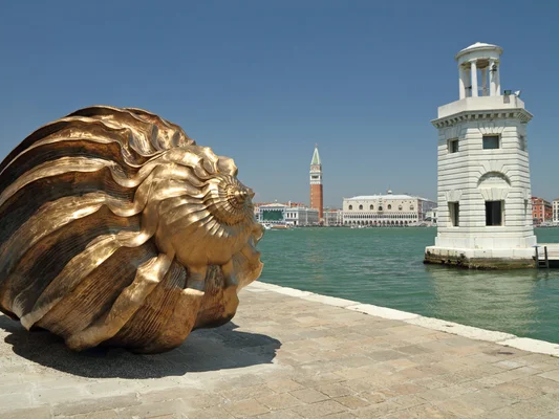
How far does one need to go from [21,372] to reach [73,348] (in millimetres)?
611

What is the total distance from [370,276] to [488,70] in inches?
606

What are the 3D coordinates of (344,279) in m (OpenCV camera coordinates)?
(2.94, 3.16, 22.09)

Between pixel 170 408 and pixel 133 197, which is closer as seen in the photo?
pixel 170 408

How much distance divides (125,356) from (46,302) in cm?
106

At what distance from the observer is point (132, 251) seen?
433 cm

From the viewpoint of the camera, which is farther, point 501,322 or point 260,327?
point 501,322

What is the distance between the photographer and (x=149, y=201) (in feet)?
14.5

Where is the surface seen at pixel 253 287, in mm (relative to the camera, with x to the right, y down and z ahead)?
(-583, 1737, 10825)

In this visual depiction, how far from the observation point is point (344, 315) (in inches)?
301

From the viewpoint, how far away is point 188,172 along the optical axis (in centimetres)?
449

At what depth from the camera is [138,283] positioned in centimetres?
422

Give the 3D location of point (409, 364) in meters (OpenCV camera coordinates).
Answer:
(1.36, 1.62, 5.10)

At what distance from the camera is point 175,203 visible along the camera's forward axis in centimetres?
434

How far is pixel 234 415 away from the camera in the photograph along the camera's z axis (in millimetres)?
3709

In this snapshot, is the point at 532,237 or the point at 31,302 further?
the point at 532,237

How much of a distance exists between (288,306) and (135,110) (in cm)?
462

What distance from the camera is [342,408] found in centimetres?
390

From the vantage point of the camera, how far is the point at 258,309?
8232 millimetres

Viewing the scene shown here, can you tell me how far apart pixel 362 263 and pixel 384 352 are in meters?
26.0

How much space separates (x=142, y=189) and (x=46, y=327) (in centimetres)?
162

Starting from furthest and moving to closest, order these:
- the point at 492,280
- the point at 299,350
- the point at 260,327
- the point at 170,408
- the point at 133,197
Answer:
the point at 492,280 → the point at 260,327 → the point at 299,350 → the point at 133,197 → the point at 170,408

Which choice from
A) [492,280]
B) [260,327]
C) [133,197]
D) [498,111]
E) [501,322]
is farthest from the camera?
[498,111]
